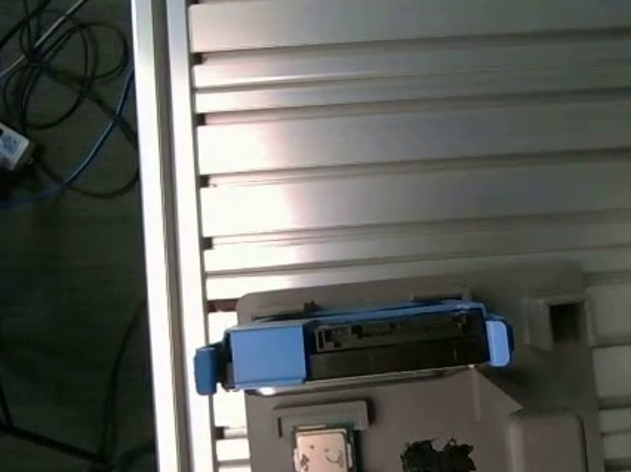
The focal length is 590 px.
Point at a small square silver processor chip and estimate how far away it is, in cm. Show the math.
Position in the image: (323, 456)
Edge pixels: (293, 458), (351, 454)
Span in the image = sqrt((351 - 293)^2 + (458 - 454)^2) = 58 px
Physical span: about 3.4 cm
Distance = focal length * physical span / span in the image = 590 * 3.4 / 58 = 34.6 cm
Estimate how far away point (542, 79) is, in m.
0.378
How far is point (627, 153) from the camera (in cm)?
37.8
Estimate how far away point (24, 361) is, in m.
1.169
